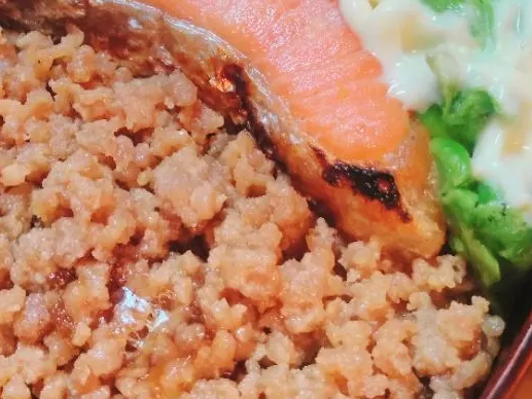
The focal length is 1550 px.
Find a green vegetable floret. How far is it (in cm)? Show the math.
Position in the image: (486, 221)
Edge pixels: (431, 144), (524, 275)
Size in the image = sqrt((524 - 431)**2 + (275 - 144)**2) = 161 px
Real size ~ 2.5 cm
Distance from the camera = focal length * real size / size in the image = 1550 * 2.5 / 161 = 24.1 cm
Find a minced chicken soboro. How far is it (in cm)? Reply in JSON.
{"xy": [102, 296], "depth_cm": 23.2}
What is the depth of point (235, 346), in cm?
23.1
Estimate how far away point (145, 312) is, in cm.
23.5
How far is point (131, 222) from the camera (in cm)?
23.7
